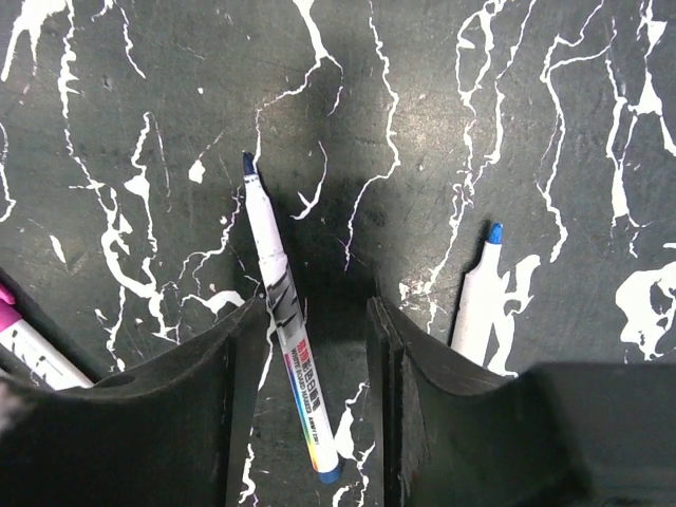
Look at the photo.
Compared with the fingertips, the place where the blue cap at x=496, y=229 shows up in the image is higher.
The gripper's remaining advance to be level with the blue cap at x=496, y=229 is 13 millimetres.
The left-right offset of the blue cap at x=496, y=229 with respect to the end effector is 62 millimetres to the right.
